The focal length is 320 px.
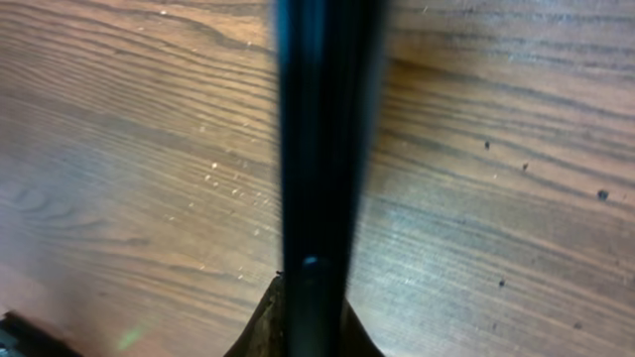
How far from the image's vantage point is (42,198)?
28.1cm

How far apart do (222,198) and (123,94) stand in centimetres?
9.2

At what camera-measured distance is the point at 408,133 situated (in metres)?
0.148

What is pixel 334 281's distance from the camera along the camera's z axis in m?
0.193

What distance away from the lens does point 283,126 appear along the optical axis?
17.1 centimetres

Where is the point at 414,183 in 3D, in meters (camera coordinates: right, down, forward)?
(0.048, 0.003, 0.155)

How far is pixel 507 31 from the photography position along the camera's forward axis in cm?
12.2

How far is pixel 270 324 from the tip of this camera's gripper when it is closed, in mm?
32

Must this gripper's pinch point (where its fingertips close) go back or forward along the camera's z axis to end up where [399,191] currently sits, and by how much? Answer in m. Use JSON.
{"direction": "forward", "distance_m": 0.064}

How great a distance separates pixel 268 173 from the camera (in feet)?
0.603

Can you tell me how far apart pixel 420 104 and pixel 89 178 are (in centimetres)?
24.6

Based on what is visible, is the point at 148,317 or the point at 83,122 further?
the point at 148,317

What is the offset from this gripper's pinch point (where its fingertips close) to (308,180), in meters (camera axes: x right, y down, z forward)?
(-0.003, -0.033, 0.082)

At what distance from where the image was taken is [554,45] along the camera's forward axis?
4.65 inches

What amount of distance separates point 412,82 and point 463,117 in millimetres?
27

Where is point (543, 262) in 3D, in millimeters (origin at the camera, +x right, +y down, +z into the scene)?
(104, 39, 145)

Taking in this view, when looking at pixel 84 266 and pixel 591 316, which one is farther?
pixel 84 266

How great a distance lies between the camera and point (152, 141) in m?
0.208

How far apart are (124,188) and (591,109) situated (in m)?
0.272

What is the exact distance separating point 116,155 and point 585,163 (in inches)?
10.51

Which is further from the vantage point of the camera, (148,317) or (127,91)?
(148,317)

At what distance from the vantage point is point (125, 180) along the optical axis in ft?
0.760

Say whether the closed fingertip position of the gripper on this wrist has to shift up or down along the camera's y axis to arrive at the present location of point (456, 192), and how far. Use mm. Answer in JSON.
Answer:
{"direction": "up", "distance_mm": 27}

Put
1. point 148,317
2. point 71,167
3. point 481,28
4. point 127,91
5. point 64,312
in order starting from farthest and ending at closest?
point 64,312
point 148,317
point 71,167
point 127,91
point 481,28

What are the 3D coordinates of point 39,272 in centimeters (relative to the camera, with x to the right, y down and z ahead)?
(-28.5, 9.9, 33.0)

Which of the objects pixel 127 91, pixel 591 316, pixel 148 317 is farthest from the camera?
pixel 148 317

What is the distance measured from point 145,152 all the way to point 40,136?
11.0cm
